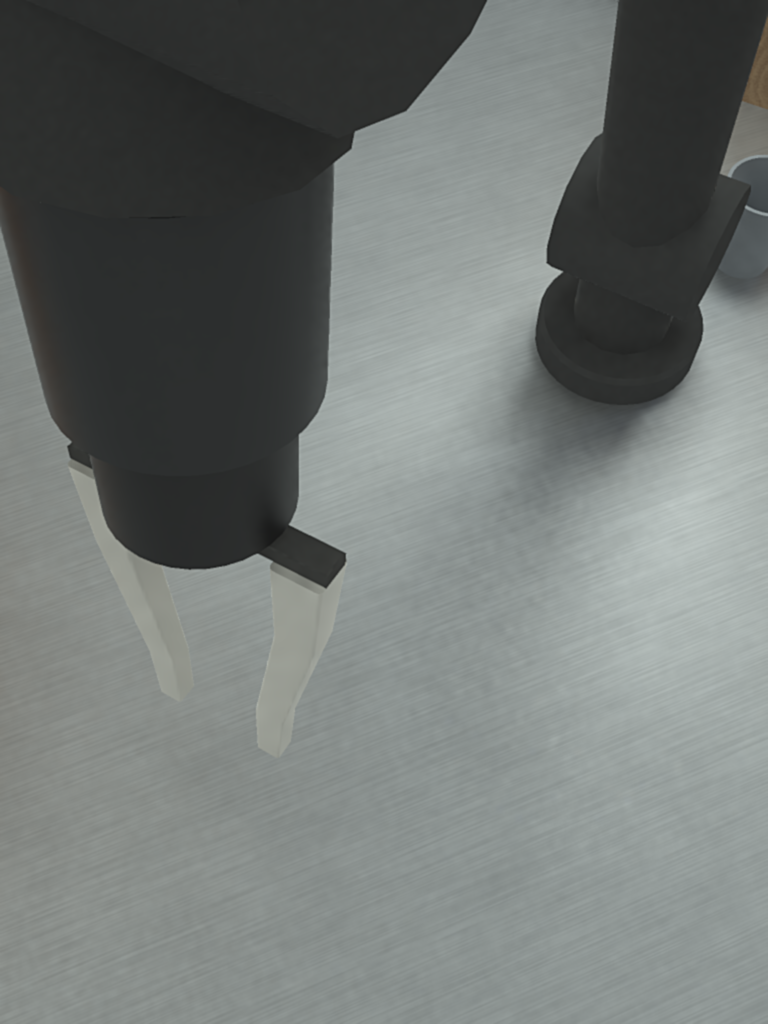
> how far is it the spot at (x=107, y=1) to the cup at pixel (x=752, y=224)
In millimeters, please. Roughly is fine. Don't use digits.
seven hundred eighty-nine millimetres
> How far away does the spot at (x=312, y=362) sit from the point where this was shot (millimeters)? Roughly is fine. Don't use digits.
two hundred twenty-eight millimetres
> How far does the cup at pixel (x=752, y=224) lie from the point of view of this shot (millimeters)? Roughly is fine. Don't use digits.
eight hundred twenty-two millimetres
